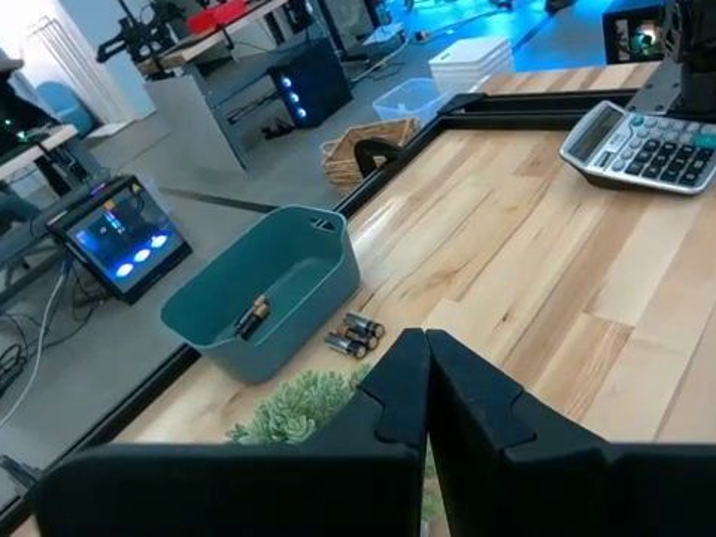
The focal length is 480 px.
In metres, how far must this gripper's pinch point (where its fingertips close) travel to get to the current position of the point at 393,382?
0.032

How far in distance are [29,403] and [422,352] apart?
2858 millimetres

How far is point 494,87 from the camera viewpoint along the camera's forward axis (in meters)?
0.821

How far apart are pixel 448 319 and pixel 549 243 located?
13.2 centimetres

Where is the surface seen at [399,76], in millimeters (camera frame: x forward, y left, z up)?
(3911, -335, 1552)

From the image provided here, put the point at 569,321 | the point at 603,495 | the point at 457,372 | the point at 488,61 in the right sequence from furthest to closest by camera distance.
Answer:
the point at 488,61, the point at 569,321, the point at 457,372, the point at 603,495

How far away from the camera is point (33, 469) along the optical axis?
0.506 metres

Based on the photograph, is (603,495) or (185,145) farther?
(185,145)

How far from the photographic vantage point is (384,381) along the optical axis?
78mm

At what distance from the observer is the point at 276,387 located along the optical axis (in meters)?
0.482

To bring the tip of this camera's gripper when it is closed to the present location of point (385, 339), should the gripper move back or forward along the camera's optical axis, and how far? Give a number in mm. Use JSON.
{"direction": "forward", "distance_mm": 365}

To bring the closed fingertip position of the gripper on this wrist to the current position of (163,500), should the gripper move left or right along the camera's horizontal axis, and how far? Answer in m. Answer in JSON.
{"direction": "left", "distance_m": 0.029}

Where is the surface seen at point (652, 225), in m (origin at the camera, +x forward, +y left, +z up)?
(0.442, -0.278, 0.040)

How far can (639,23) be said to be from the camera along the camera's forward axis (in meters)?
1.789

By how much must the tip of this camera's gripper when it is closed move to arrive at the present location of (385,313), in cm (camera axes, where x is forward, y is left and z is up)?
(39.1, -1.4, -2.7)

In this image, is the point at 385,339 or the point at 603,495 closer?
the point at 603,495

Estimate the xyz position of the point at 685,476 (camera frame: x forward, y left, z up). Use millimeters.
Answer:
(34, -24, -15)

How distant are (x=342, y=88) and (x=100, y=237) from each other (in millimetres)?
2129

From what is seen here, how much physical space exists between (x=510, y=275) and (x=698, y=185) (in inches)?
7.64

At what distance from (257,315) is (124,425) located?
182 mm

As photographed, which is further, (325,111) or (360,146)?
(325,111)

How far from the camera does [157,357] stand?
2221 millimetres

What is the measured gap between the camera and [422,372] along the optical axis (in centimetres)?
8.3

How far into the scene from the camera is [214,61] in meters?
3.893

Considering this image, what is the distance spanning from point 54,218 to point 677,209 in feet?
9.482

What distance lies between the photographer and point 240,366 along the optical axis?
0.472 metres

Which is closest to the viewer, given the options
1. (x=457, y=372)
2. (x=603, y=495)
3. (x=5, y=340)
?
(x=603, y=495)
